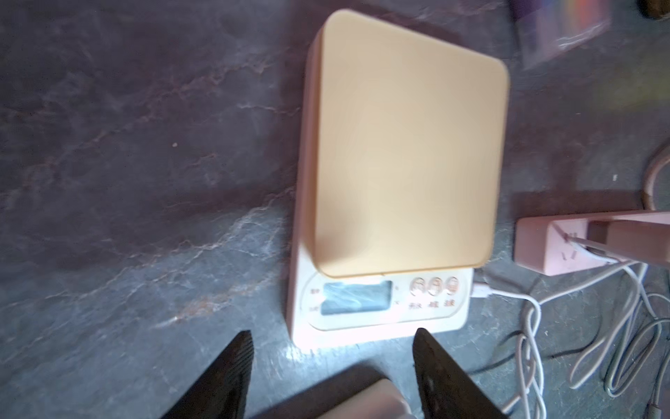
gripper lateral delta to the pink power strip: right: 17cm
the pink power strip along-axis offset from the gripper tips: 9cm
